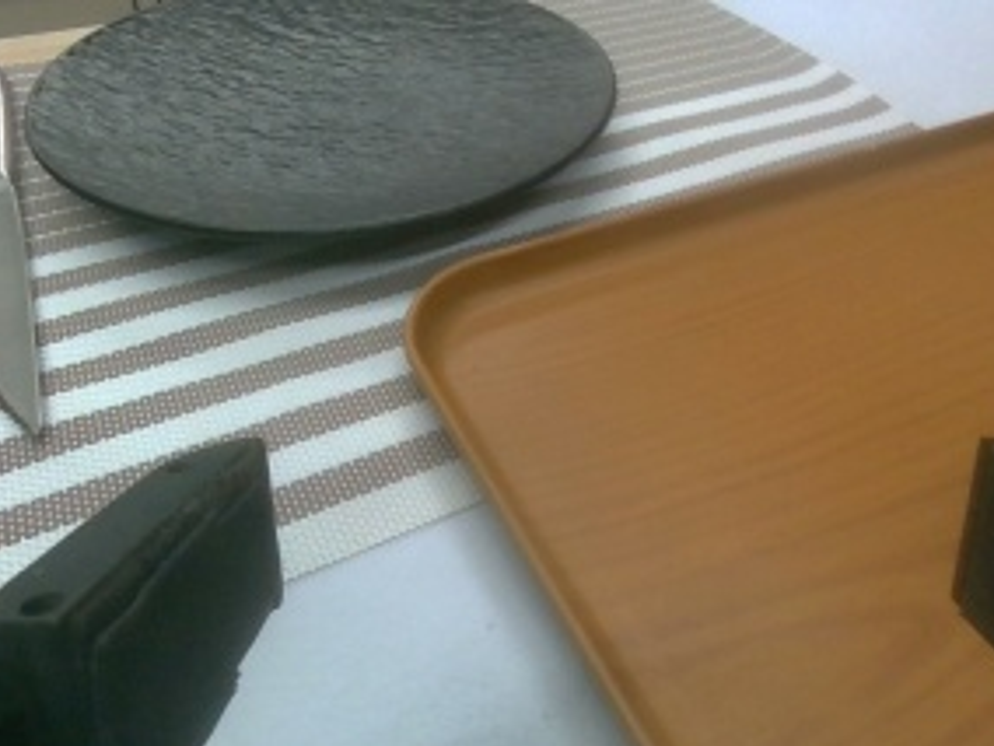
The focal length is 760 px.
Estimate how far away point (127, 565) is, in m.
0.065
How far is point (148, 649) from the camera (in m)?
0.065
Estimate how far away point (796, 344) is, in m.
0.219
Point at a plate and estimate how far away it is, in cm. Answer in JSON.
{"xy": [320, 110], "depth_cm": 28.6}
